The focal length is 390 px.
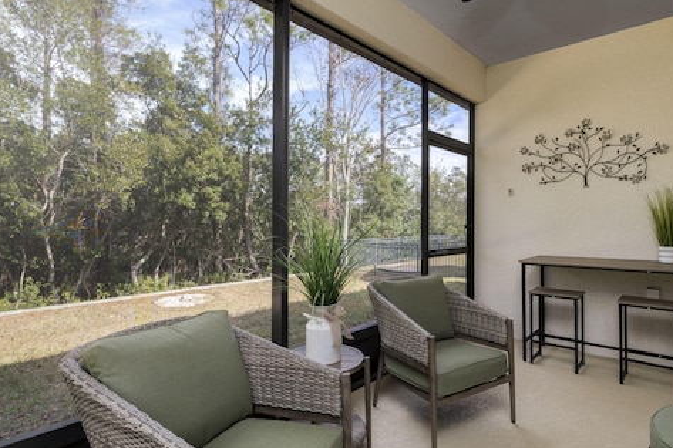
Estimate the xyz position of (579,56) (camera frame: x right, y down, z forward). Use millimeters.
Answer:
(2308, -1587, 3500)

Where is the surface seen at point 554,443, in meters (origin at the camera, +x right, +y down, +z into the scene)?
(1.24, 1.24, 2.12)

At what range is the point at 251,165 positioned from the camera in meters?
2.39

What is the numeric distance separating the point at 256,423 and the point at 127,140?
1361 mm

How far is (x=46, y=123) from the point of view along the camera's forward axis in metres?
1.68

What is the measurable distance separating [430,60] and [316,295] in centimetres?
232

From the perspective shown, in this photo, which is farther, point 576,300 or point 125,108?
point 576,300

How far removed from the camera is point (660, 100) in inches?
121

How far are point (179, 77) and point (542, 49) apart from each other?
11.0ft

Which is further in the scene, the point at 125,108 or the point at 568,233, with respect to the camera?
the point at 568,233

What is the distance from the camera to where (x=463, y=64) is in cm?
377

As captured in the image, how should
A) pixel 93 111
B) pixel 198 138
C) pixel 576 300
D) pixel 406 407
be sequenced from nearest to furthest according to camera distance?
1. pixel 93 111
2. pixel 198 138
3. pixel 406 407
4. pixel 576 300

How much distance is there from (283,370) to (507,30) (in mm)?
3336

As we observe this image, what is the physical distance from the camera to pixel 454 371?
215 cm

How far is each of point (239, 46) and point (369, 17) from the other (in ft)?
3.23

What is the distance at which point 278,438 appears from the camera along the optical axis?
149 cm

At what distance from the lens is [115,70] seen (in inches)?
72.5

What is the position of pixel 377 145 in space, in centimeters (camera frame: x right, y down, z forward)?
(36, -65, 323)

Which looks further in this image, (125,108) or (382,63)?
(382,63)

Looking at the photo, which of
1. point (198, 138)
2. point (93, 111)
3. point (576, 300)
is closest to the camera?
point (93, 111)

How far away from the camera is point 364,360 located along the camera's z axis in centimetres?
199

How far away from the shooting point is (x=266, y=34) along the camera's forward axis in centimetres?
243

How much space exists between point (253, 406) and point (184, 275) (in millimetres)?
778
